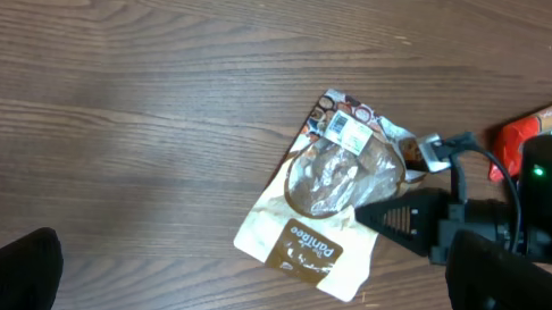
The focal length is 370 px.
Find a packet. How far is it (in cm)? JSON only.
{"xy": [341, 173], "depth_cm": 48.3}
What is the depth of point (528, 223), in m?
0.351
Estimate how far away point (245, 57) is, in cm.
45.7
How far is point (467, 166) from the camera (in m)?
0.541
